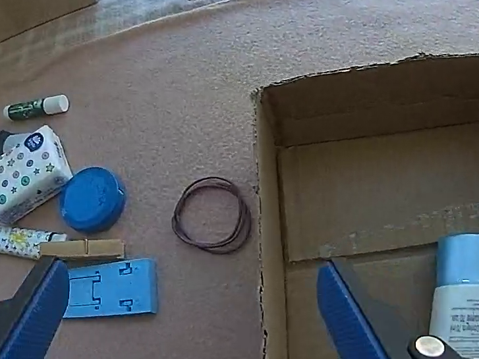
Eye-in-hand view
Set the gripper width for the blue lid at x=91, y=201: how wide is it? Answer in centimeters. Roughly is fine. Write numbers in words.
Five centimetres.
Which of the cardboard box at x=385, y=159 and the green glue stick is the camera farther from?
The green glue stick.
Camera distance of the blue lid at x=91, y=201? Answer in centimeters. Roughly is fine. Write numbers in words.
Twenty-eight centimetres.
